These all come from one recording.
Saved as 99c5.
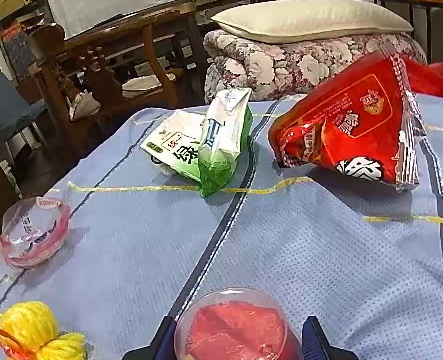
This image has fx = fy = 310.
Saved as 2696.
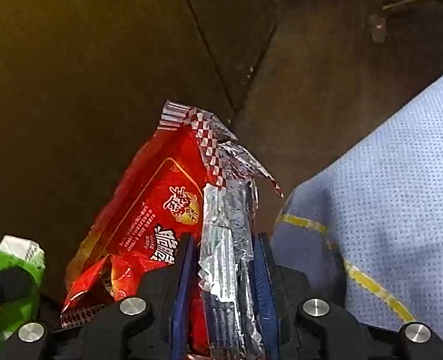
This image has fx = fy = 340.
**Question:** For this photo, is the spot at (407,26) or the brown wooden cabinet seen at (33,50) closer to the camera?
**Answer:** brown wooden cabinet seen at (33,50)

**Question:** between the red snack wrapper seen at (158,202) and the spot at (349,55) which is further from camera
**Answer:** spot at (349,55)

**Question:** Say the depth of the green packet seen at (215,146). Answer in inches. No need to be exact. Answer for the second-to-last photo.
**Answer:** 8

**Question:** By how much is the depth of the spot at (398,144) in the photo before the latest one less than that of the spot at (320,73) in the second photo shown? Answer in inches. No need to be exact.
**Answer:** 34

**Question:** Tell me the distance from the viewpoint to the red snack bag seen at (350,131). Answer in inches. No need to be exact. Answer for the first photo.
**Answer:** 7

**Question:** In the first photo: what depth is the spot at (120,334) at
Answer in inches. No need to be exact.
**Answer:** 6

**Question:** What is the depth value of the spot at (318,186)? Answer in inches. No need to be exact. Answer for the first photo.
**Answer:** 7

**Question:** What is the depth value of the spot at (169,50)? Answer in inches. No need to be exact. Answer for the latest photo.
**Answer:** 24

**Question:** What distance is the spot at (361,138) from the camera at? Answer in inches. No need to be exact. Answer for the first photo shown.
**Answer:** 7

